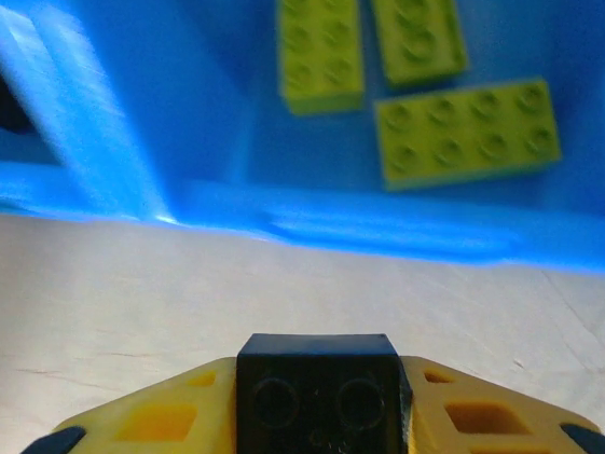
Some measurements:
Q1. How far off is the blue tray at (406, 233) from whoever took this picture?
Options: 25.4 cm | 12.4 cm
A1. 12.4 cm

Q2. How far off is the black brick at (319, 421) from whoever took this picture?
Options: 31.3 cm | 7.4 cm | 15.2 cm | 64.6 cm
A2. 7.4 cm

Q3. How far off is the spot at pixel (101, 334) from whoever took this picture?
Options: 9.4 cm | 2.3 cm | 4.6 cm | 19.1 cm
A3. 19.1 cm

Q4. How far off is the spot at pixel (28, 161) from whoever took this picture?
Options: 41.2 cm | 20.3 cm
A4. 20.3 cm

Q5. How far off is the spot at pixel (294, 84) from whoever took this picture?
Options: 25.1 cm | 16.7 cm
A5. 16.7 cm

